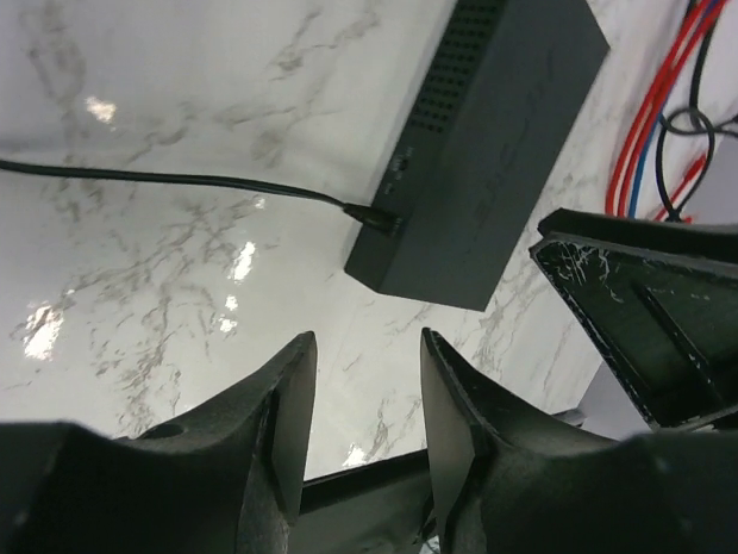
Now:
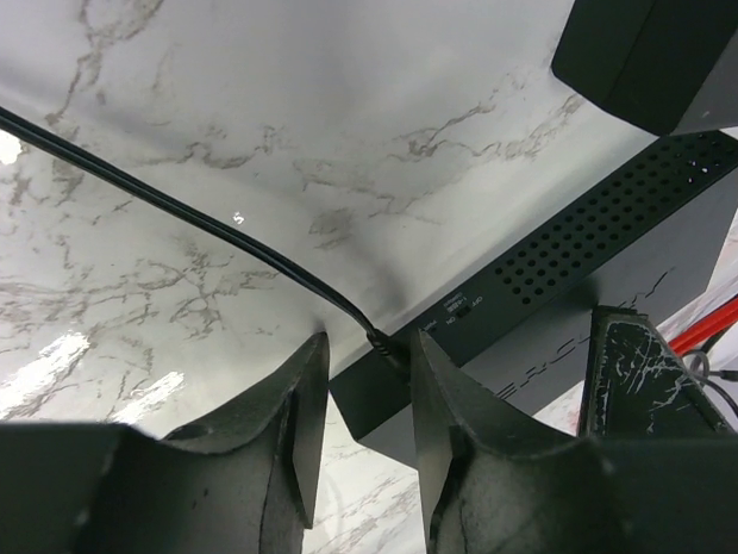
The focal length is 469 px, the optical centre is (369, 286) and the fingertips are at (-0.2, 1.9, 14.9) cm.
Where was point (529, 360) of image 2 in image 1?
[478, 178]
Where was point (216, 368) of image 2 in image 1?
[255, 287]
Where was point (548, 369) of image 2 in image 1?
[506, 178]
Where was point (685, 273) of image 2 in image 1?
[571, 47]
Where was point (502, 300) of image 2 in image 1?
[425, 141]
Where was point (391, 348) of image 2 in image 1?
[365, 213]
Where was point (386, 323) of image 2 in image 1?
[360, 198]
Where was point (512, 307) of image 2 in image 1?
[433, 141]
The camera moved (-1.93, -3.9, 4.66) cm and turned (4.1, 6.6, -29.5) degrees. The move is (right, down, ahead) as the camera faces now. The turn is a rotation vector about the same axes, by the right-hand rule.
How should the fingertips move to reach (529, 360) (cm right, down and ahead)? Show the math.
Match in image 1: (478, 178)
Lens distortion: small
Without the rotation = (478, 178) rotated by (-4.1, -6.6, 29.5) degrees = (453, 265)
Parallax in y = 265 − 360 = -95 px
Pixels from centre = 265 − 286 = -21 px
Depth = (focal length × move down − pixels from centre × move ahead) / parallax = (469 × (-3.9) − (-21) × 4.66) / (-95) = (-1829.1 − (-97.86)) / (-95) = -1731.24 / (-95) = 18.2 cm
Right of the camera = (x − centre x) × depth / focal length = (529 − 369) × 18.2 / 469 = 6.2 cm
Down from the camera = (y − centre y) × depth / focal length = (360 − 286) × 18.2 / 469 = 2.9 cm
From the fingertips = (right, down, depth) − fingertips = (6.2, 2.9, 18.2) − (-0.2, 1.9, 14.9) = (6.4, 1.0, 3.3) cm
Would the fingertips close on that exact spot? no
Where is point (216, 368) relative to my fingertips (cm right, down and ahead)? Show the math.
Match in image 1: (255, 287)
Lens distortion: small
Without the rotation = (255, 287) rotated by (-4.1, -6.6, 29.5) degrees = (205, 248)
Parallax in y = 248 − 368 = -120 px
Pixels from centre = 248 − 286 = -38 px
Depth = (focal length × move down − pixels from centre × move ahead) / parallax = (469 × (-3.9) − (-38) × 4.66) / (-120) = (-1829.1 − (-177.08)) / (-120) = -1652.02 / (-120) = 13.8 cm
Right of the camera = (x − centre x) × depth / focal length = (216 − 369) × 13.8 / 469 = -4.5 cm
Down from the camera = (y − centre y) × depth / focal length = (368 − 286) × 13.8 / 469 = 2.4 cm
From the fingertips = (right, down, depth) − fingertips = (-4.5, 2.4, 13.8) − (-0.2, 1.9, 14.9) = (-4.3, 0.5, -1.1) cm
Would the fingertips close on that exact spot? maybe
